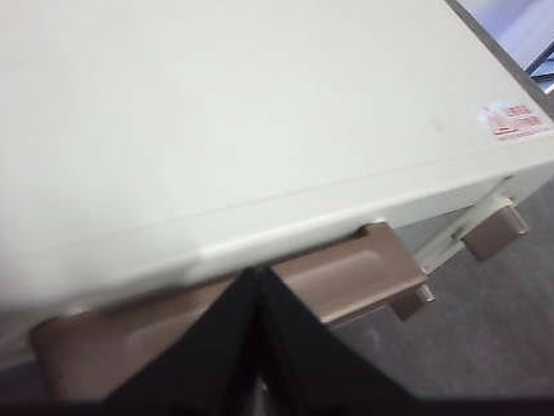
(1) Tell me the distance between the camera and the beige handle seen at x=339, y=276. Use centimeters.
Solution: 20.2
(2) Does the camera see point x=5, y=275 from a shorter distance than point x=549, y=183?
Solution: yes
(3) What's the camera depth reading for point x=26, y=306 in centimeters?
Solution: 13.9
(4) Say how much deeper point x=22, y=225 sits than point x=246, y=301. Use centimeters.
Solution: 3.4
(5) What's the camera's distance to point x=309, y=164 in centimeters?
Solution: 20.9
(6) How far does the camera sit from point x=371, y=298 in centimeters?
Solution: 20.4
